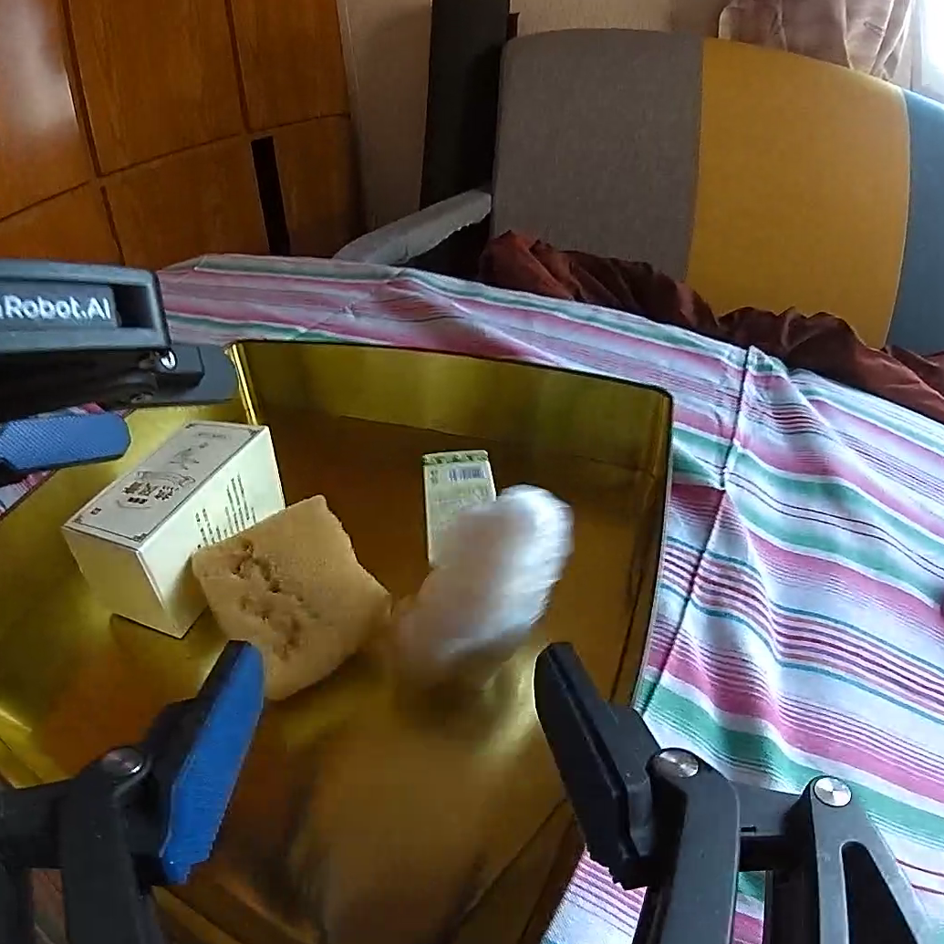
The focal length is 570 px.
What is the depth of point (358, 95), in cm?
118.1
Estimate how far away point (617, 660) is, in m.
0.200
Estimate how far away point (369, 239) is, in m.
0.743
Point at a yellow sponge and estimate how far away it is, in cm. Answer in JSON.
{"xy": [290, 587], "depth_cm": 20.0}
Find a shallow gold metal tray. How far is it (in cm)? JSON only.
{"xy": [387, 876], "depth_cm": 15.2}
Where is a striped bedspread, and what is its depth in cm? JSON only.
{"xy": [802, 653], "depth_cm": 18.9}
